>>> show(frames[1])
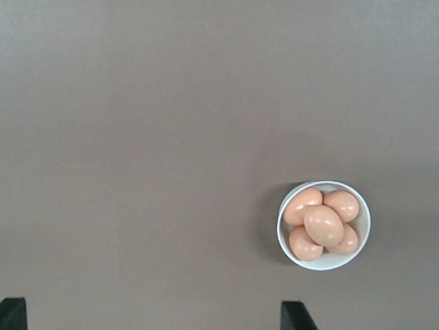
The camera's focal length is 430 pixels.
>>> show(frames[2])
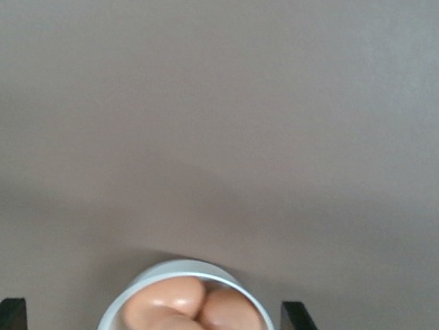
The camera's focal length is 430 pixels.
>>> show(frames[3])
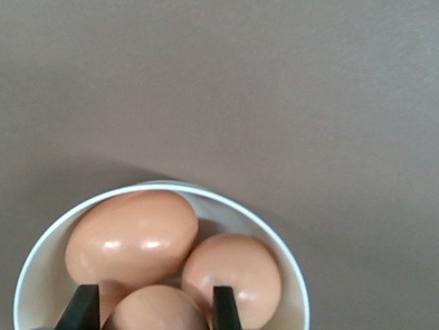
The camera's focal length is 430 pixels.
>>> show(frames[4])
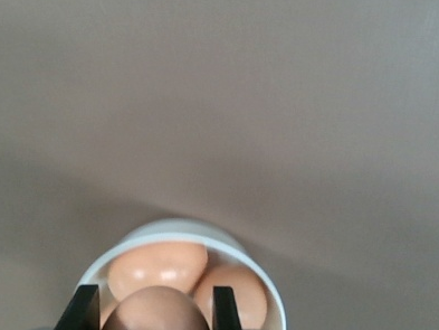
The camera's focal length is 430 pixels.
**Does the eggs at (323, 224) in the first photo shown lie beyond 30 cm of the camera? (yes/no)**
yes

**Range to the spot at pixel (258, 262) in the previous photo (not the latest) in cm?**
17.2

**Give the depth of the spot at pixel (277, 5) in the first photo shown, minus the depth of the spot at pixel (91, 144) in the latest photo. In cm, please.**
29.1

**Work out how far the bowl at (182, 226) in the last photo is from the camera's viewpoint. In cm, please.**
24.7

